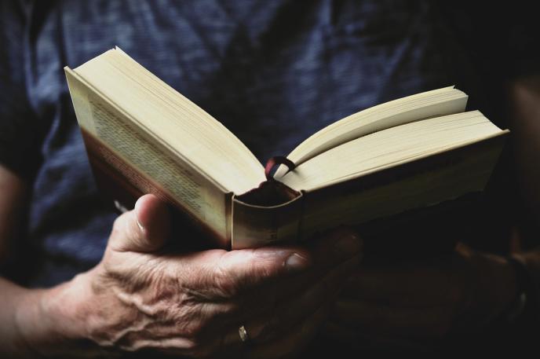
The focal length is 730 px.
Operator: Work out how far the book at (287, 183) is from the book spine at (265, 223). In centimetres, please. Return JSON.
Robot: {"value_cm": 2.6}
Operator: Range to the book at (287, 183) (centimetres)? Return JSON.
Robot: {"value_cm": 41.4}
